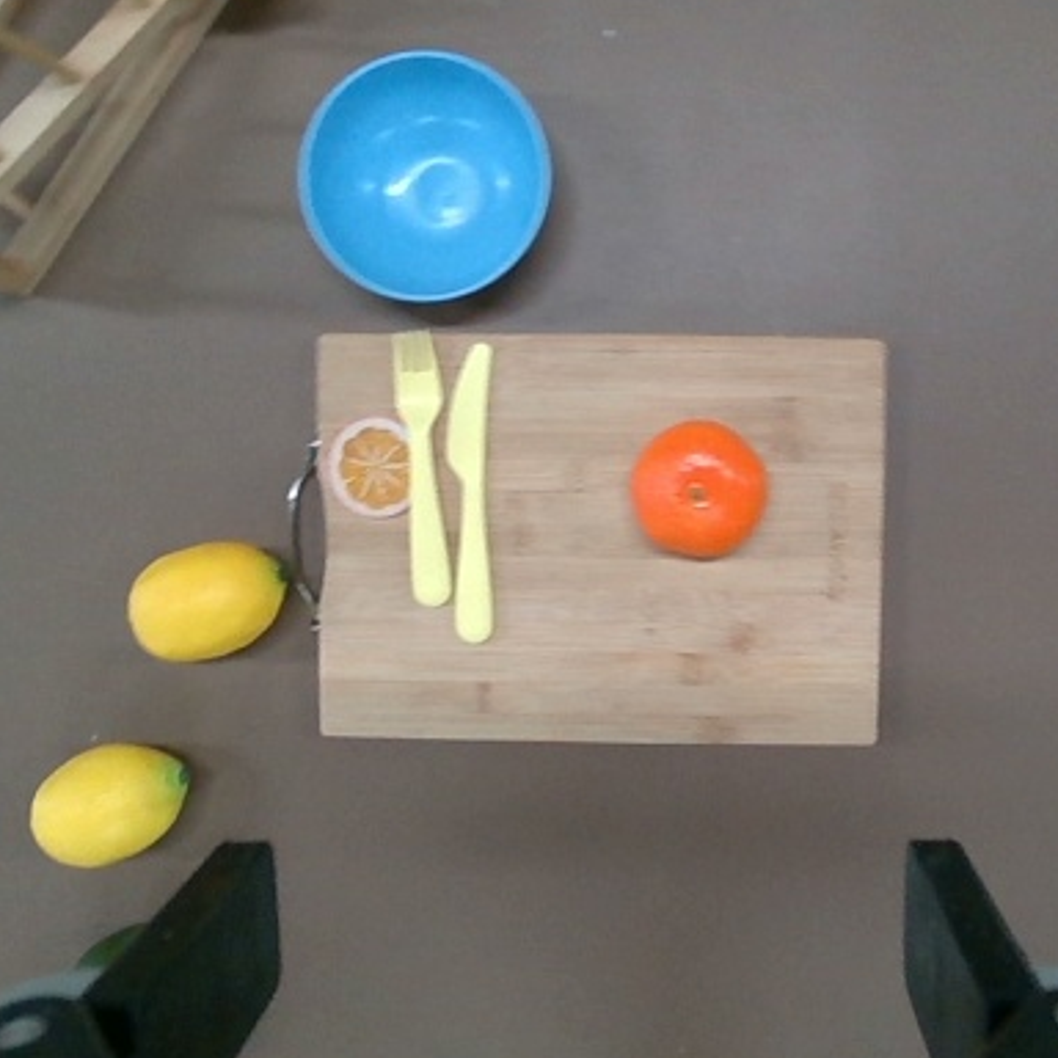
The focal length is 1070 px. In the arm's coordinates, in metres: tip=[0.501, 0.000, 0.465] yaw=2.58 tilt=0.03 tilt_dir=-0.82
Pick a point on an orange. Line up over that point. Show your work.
Orange: at (701, 489)
Spot straight below the gripper: (668, 517)
Gap right in the image ≈ 0.018 m
Gap up in the image ≈ 0.015 m
Image right, in the arm's axes = (cos(yaw), sin(yaw)) = (cos(2.58), sin(2.58)) = (-0.846, 0.533)
Image up, in the arm's axes = (-sin(yaw), cos(yaw)) = (-0.533, -0.846)
Move = gap right · image right + gap up · image up = 0.018 · (-0.846, 0.533) + 0.015 · (-0.533, -0.846) = (-0.023, -0.003) m
Target = tip + move = (0.501, 0.000) + (-0.023, -0.003) = (0.478, -0.003) m
Distance to move = √((-0.023)² + (-0.003)²) = 0.023 m
Lined up before moving (within 0.02 m)? 0.023 ≥ 0.02, so no
